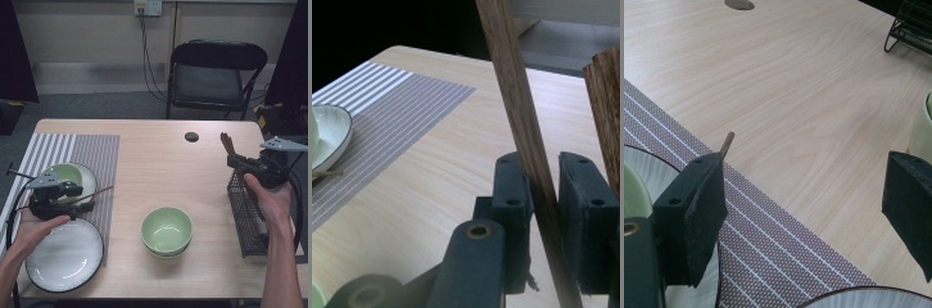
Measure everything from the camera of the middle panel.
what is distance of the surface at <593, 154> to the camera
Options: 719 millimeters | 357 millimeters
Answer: 357 millimeters
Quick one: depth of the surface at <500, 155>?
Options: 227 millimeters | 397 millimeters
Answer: 397 millimeters
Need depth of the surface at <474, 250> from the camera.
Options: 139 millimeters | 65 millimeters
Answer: 65 millimeters
